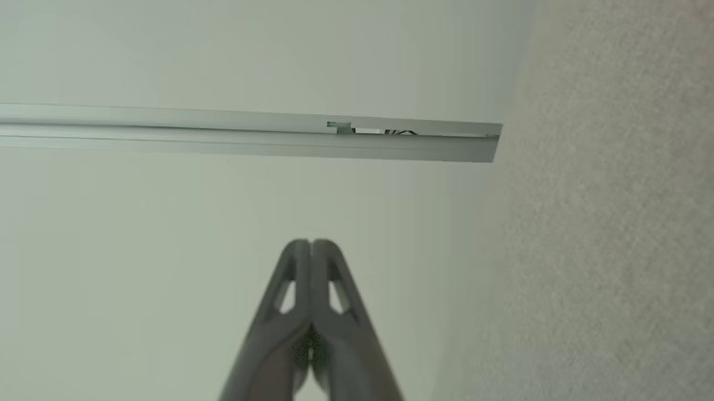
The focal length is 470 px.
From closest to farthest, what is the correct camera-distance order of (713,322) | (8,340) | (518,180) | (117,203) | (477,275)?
(713,322) < (518,180) < (477,275) < (117,203) < (8,340)

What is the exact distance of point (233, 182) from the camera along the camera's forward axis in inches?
29.07

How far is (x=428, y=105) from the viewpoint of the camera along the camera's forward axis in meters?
0.69

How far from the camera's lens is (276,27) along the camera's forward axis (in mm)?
625

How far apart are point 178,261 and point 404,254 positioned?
1.331ft

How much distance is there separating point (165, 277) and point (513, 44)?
0.68 m

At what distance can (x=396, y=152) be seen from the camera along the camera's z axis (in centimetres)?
71.9

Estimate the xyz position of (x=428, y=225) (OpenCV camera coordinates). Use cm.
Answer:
(11.8, 4.1, 78.6)

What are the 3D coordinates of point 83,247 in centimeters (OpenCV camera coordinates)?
(-49.0, 8.3, 78.9)

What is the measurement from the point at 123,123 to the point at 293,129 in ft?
0.85

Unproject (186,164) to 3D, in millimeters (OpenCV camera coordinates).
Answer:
(-270, -57, 721)

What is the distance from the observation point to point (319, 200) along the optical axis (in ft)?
2.49

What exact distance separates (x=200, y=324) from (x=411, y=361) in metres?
0.44

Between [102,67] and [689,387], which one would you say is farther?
[102,67]

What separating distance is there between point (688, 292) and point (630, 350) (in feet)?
0.14

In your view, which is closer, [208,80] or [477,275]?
[477,275]

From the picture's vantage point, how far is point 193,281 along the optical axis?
83.4 cm

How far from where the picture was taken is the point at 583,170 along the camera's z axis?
10.15 inches

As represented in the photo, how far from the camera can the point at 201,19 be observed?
24.36 inches

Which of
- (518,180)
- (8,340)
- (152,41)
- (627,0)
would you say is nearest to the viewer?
(627,0)

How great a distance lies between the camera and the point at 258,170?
0.73 metres

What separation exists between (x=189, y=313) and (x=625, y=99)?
832 millimetres

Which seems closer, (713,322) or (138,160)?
(713,322)
